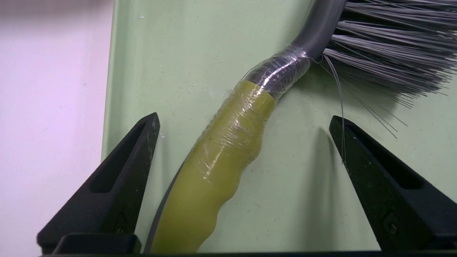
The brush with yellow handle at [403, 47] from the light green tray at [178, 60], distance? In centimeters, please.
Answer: About 12.1 centimeters.
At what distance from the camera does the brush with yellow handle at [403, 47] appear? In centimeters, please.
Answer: It's 10.8 centimeters away.
